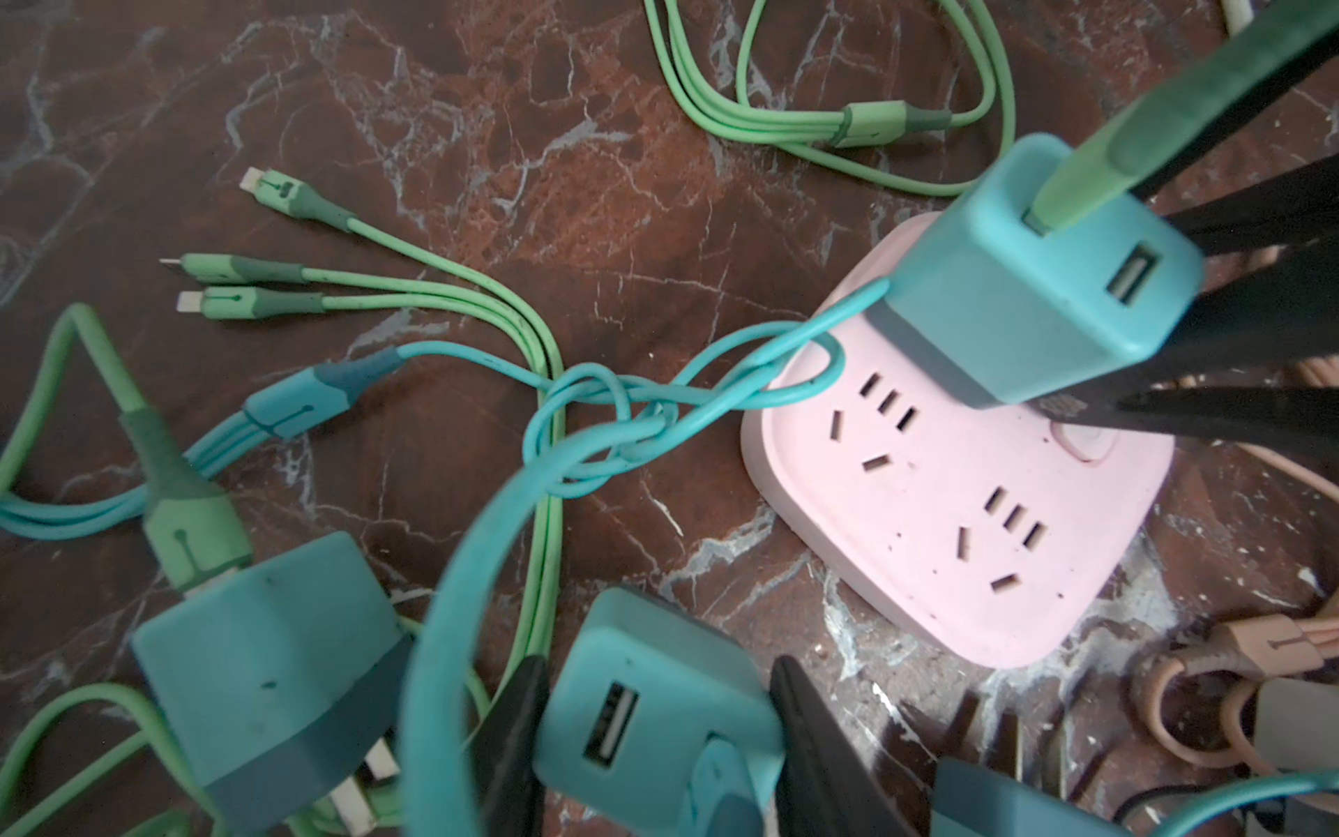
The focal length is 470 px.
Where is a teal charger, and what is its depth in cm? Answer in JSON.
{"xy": [1025, 312], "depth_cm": 8.8}
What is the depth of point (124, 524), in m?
0.137
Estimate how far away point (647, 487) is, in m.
0.147
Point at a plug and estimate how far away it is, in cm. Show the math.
Pixel: (657, 690)
Edge pixels: (561, 674), (776, 781)
Span in the image = √((776 - 561)² + (781 - 674)²) = 240 px
Actual span ≈ 3.9 cm
Depth = focal length × actual span / span in the image = 470 × 3.9 / 240 = 7.6 cm
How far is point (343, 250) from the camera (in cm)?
15.4
